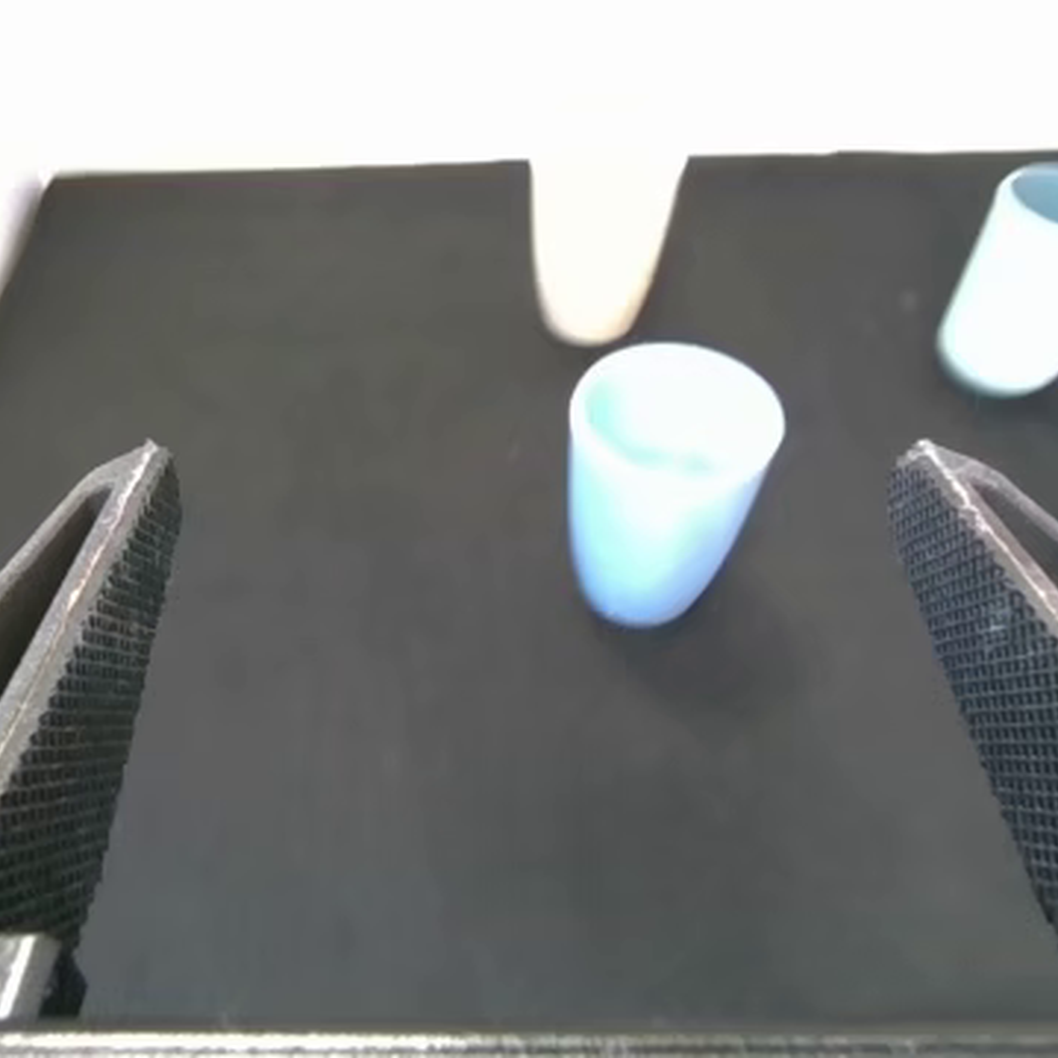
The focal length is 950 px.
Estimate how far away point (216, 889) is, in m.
0.34
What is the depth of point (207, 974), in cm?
31.9
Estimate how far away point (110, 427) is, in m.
0.52
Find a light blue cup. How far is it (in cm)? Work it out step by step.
Pixel: (680, 424)
Edge pixels: (675, 345), (675, 618)
Span in the image = 618 - 345 = 273 px
True span ≈ 11.4 cm
Depth = focal length · true span / span in the image = 950 · 11.4 / 273 = 39.7 cm
